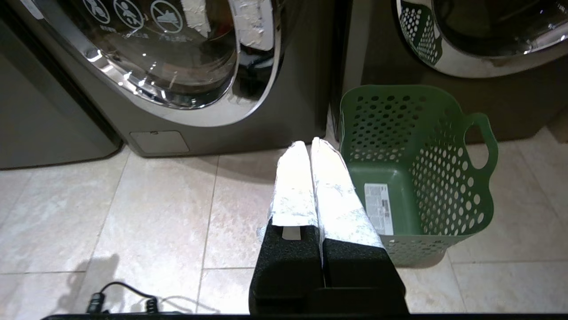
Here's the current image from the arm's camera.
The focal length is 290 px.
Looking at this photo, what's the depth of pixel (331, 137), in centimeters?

Looks like 100.6cm.

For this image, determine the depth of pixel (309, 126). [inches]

Looks like 35.8in.

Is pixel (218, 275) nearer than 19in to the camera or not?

No

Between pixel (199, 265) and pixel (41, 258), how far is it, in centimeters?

Close to 47.1cm.

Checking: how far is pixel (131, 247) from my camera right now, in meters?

The camera is 0.826m from pixel (131, 247).

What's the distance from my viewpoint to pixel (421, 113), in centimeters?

Depth: 74.1cm.

